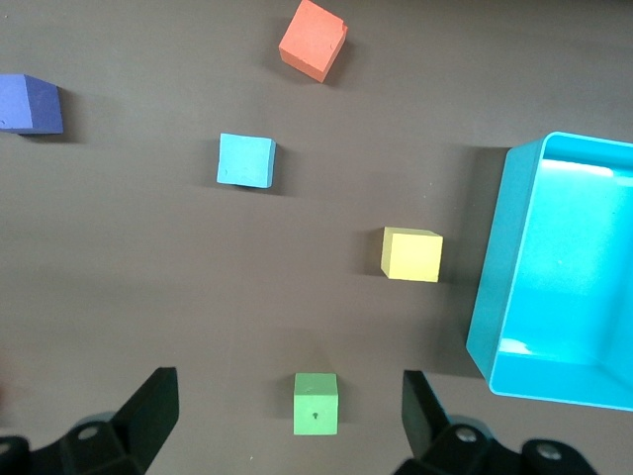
Relative to the gripper, where exactly is the yellow cube: left/right, above/below, ahead/behind?

0.130 meters to the right / 0.007 meters up / 0.318 meters forward

sideways offset the block @ [313, 40] vs gripper

0.007 meters to the right

Estimate how much forward motion is left before the fingertips draw level with the block @ [313, 40].

0.319 meters

